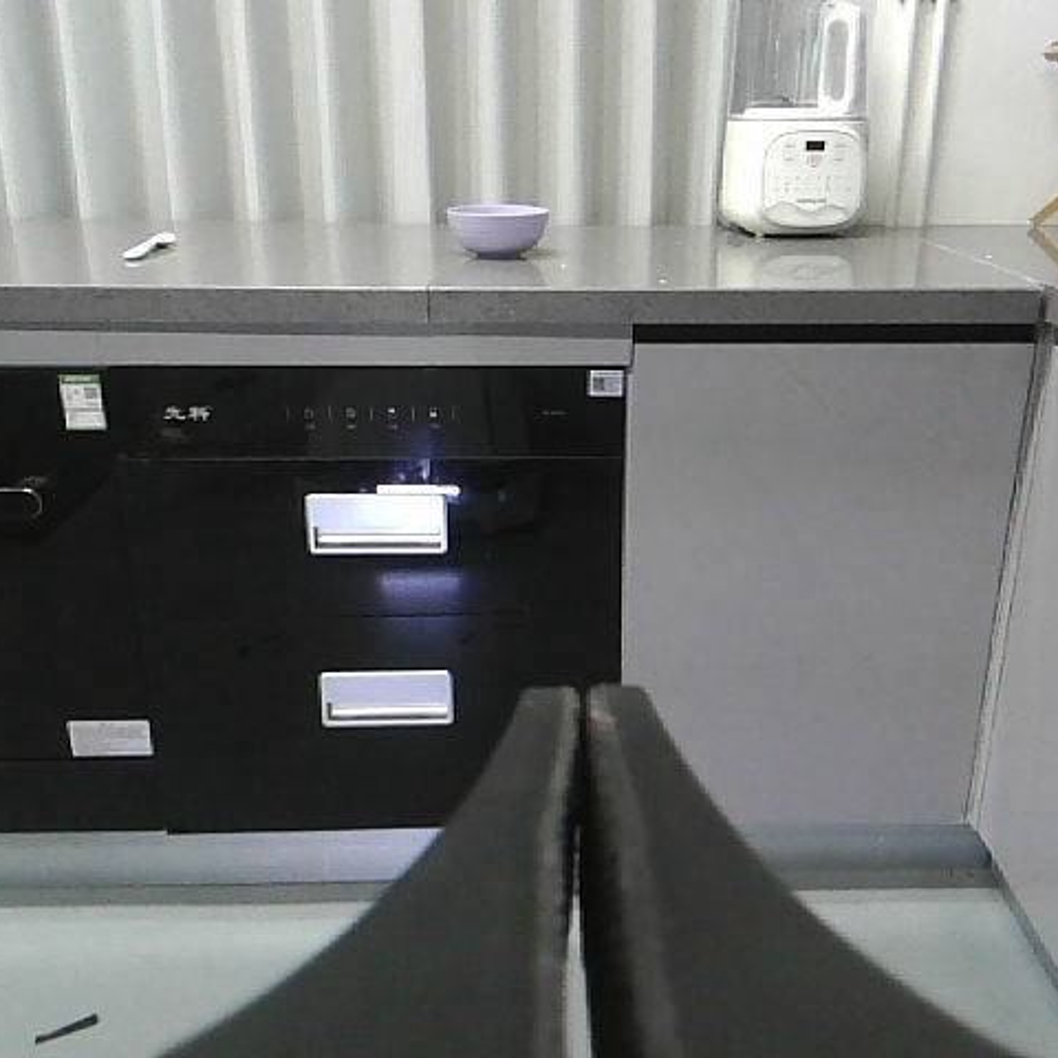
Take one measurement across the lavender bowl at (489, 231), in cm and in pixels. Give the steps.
Real size ≈ 11.8 cm
Opposite edges: (452, 231), (543, 231)
Size in pixels = 543 − 452 = 91 px
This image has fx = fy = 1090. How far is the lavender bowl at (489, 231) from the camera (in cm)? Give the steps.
Distance = focal length × real size / size in pixels = 1090 × 11.8 / 91 = 141.3 cm
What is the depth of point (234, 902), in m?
1.484
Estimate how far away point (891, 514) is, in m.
1.291
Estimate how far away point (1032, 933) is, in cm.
137.5
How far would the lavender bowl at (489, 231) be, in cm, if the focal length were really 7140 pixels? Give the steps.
Distance = focal length × real size / size in pixels = 7140 × 11.8 / 91 = 925.8 cm
